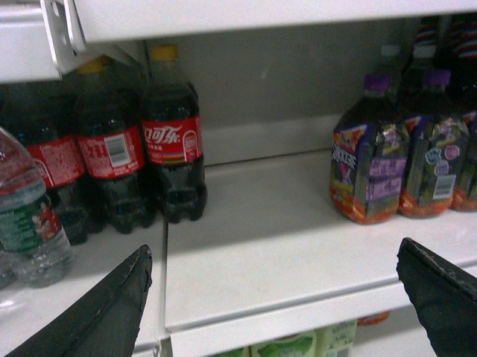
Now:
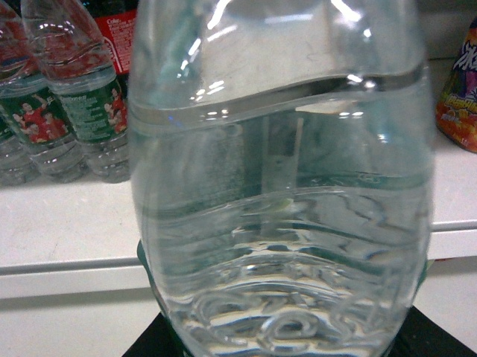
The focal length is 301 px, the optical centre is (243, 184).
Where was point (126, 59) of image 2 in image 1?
[57, 175]
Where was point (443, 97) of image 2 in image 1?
[331, 182]
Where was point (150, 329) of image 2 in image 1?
on the gripper
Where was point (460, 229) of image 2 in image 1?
[352, 293]
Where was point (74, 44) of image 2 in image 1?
[5, 170]
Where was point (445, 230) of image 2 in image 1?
[339, 297]
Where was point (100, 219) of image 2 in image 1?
[23, 328]
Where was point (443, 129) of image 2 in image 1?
[337, 206]
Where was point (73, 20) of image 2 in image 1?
[5, 151]
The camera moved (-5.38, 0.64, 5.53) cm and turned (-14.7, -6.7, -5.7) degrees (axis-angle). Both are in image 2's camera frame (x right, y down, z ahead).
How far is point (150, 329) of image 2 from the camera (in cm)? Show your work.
Match in image 1: it moves with the camera, so can't triangulate
Depth ≈ 8.2 cm
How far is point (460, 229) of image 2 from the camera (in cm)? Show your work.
Match in image 1: (352, 293)
Lens distortion: small
Without the rotation = (352, 293) rotated by (14.7, 6.7, 5.7) degrees = (378, 226)
Parallax in x = 378 - 460 = -82 px
Pixels from centre = 378 - 243 = 135 px
Depth = (focal length × move right - pixels from centre × move ahead) / parallax = (301 × (-5.38) - 135 × 5.53) / (-82) = (-1619.38 - 746.55) / (-82) = -2365.93 / (-82) = 28.9 cm
